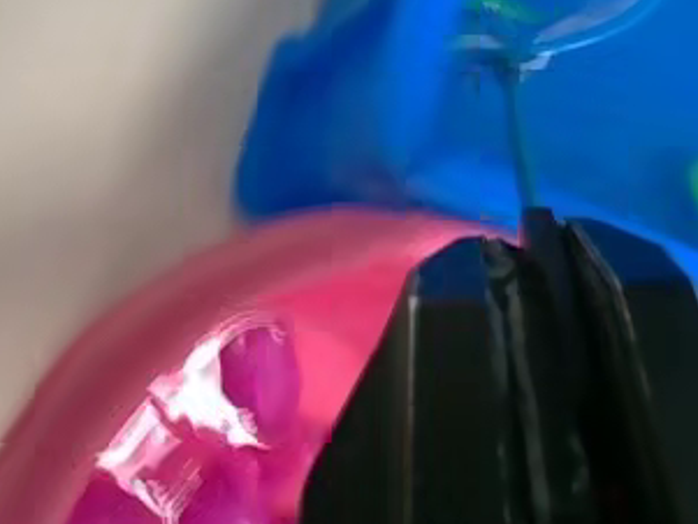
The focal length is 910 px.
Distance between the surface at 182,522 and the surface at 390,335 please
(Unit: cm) 11.7 cm
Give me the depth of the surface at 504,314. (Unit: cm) 7.1 cm
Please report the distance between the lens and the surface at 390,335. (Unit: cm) 7.1 cm
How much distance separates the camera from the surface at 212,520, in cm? 17.6 cm
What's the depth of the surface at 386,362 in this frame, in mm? 68 mm
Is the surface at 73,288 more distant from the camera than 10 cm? Yes
